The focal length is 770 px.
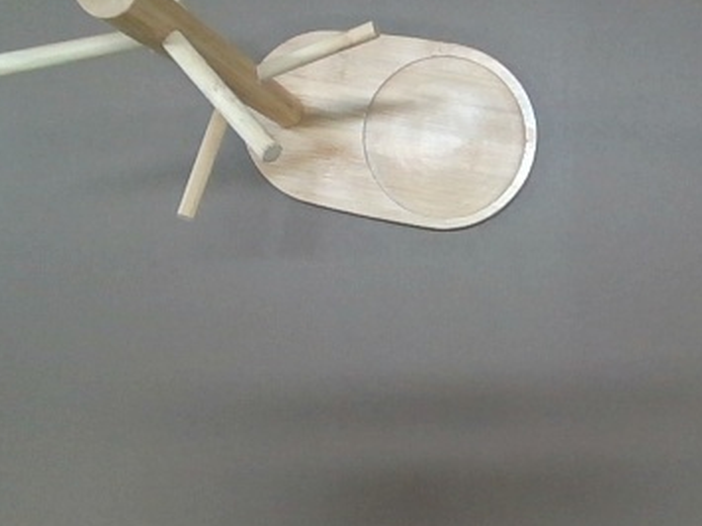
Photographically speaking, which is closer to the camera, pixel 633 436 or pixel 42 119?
pixel 633 436

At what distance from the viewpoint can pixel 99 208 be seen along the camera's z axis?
61.1 centimetres

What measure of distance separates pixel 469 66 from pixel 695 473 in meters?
0.348

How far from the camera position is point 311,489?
0.591 metres

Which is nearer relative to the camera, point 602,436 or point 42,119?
point 602,436

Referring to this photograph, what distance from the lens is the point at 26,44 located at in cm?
61.5

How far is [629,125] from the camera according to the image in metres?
0.544

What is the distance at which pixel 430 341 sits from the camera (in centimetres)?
57.3

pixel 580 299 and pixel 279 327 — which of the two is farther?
pixel 279 327

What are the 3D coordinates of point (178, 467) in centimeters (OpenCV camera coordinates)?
(-12.9, 15.6, 60.7)

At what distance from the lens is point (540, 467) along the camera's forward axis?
0.562 m

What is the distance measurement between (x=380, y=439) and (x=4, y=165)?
0.352 metres

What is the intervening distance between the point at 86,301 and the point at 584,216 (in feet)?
1.251

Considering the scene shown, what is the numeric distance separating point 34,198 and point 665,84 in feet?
1.577

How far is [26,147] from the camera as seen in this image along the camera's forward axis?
61.8 centimetres

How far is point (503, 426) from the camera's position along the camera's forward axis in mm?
566

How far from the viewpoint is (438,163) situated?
0.561m

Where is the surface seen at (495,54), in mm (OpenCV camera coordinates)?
(107, -154, 558)

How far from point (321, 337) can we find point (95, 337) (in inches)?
6.78

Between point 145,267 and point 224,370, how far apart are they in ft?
0.321

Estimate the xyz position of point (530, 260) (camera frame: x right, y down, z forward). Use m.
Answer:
(0.134, -0.002, 0.559)
